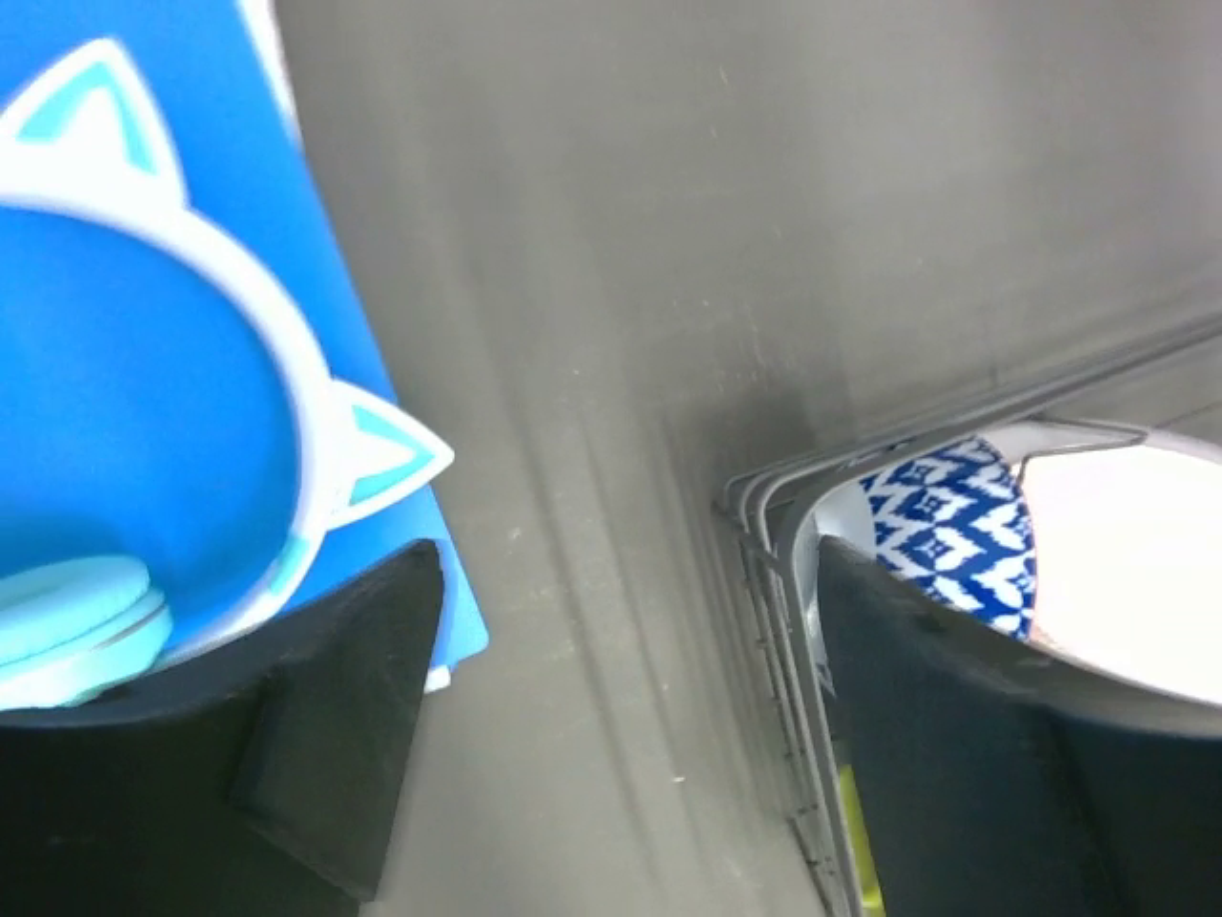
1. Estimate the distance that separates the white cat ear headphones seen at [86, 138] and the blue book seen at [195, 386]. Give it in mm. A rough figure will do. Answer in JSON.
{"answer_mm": 84}
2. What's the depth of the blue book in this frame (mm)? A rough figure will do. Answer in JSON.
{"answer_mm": 269}
